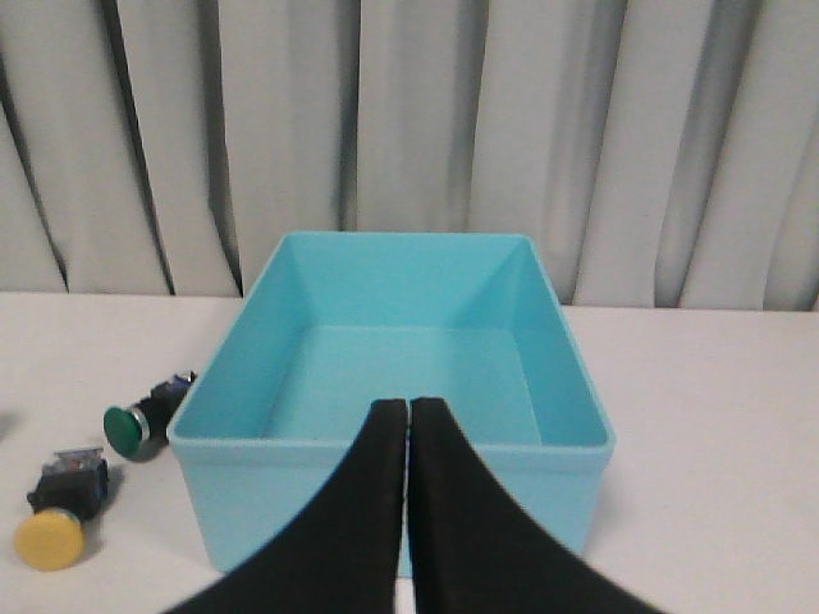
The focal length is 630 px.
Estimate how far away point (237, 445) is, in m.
0.33
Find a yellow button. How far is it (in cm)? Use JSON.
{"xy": [49, 543], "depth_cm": 37.3}
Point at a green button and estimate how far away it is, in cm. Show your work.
Pixel: (123, 431)
Edge pixels: (111, 407), (134, 453)
Apparent size = sqrt((134 - 111)^2 + (453 - 407)^2) = 51 px
Actual size: about 3.7 cm
Depth = focal length * actual size / apparent size = 630 * 3.7 / 51 = 45.7 cm
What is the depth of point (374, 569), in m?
0.06
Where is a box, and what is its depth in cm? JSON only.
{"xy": [353, 319], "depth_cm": 63.3}
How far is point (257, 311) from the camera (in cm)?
48.6
